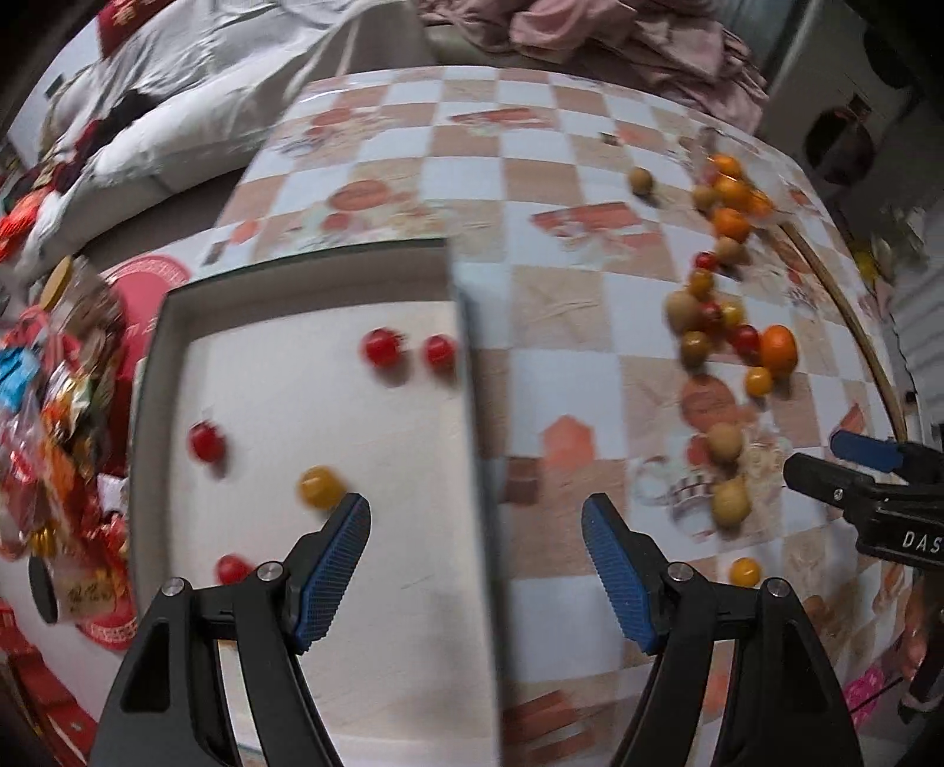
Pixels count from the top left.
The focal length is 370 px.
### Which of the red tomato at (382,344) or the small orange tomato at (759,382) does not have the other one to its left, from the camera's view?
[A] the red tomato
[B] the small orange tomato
A

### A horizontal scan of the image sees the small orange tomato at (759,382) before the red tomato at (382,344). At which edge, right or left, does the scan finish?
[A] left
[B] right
A

